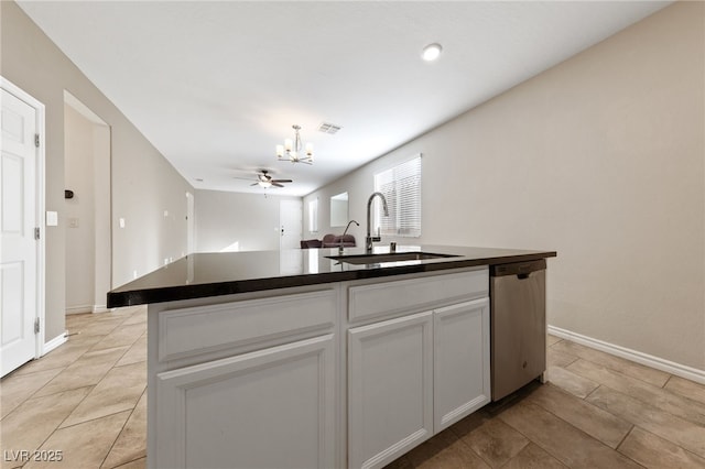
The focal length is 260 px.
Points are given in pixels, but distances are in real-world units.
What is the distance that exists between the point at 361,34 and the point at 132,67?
217cm

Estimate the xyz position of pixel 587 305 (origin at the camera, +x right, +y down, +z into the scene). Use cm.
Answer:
(204, 62, 223)

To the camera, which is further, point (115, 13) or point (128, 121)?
point (128, 121)

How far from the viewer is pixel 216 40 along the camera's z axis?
6.79ft

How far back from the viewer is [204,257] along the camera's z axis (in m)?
1.29

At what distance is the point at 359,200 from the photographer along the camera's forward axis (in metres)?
5.94

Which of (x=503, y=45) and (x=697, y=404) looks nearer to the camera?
(x=697, y=404)

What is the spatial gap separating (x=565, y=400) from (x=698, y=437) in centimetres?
50

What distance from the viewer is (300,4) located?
176 cm

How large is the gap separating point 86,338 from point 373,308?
9.62 ft

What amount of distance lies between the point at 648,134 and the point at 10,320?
4743 millimetres

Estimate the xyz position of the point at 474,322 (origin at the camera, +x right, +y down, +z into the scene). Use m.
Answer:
(0.60, 0.43, 1.27)

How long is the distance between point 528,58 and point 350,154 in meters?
3.10

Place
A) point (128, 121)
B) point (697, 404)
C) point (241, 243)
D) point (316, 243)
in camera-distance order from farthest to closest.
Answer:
point (241, 243) > point (316, 243) > point (128, 121) > point (697, 404)

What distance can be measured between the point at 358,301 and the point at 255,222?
9.25 m

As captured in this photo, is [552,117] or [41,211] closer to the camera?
[41,211]

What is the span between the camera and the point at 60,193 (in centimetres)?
226

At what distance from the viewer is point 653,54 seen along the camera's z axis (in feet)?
6.13

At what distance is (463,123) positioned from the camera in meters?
3.36

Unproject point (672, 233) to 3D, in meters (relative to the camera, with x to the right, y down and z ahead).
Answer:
(2.24, 0.00, 1.79)

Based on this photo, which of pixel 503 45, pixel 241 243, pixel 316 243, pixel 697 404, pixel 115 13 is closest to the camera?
pixel 697 404

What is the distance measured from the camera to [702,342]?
1.68 metres

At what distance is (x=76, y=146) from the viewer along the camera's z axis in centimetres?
318
